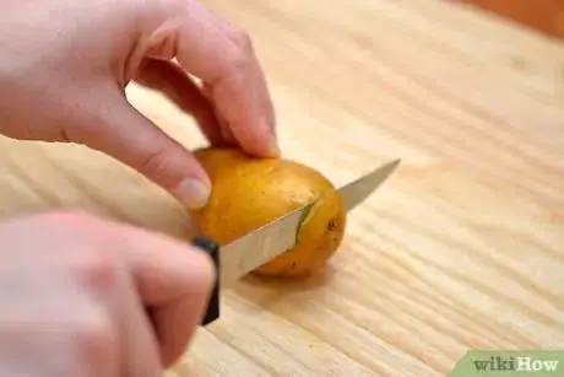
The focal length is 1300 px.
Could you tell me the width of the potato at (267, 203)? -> About 52 mm.
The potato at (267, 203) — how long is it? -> About 77 mm.
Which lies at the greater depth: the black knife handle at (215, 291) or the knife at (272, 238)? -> The knife.
